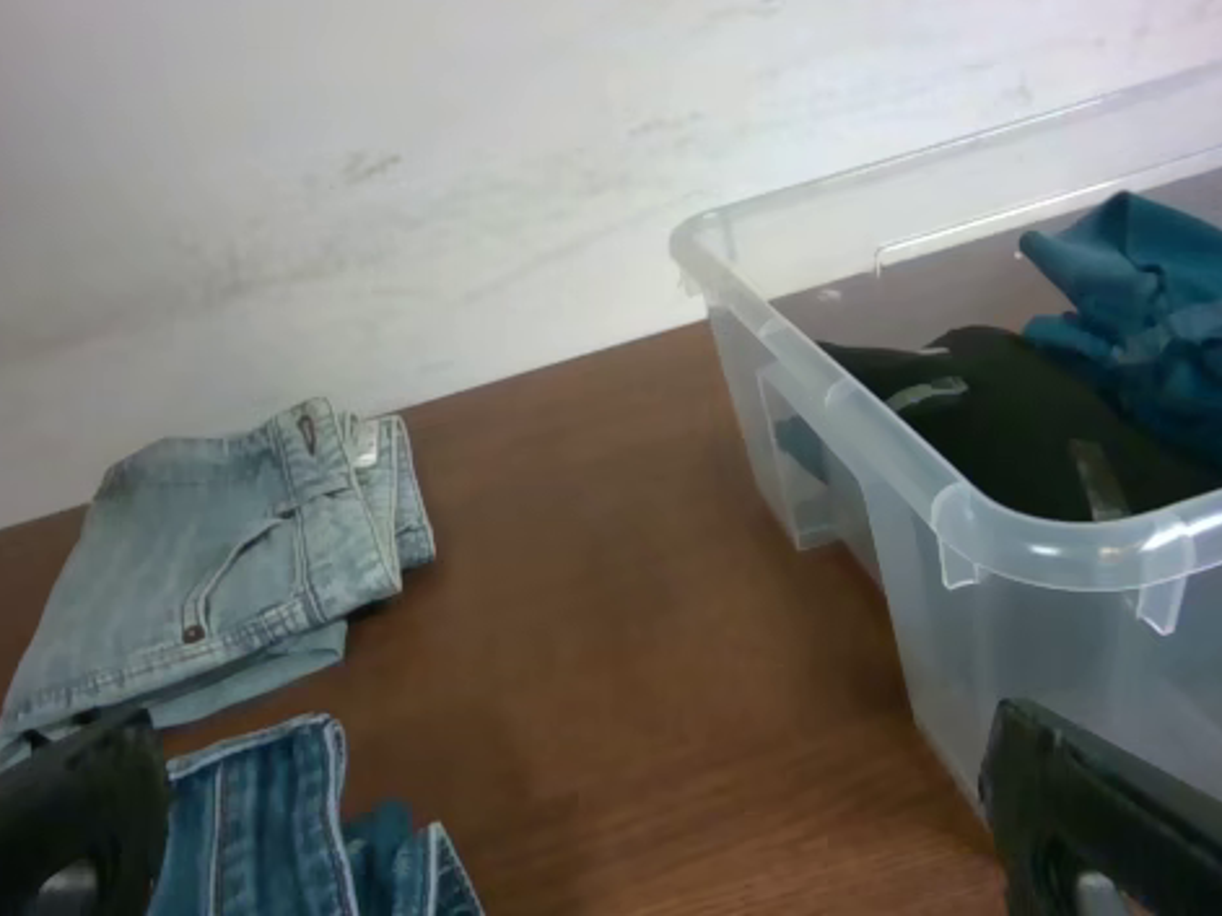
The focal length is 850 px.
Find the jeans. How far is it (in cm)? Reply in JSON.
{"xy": [258, 530], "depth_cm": 47.0}
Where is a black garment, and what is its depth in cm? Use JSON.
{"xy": [1020, 424], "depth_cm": 29.4}
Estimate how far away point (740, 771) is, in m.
0.292
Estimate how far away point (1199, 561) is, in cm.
15.6
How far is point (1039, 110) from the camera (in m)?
0.601
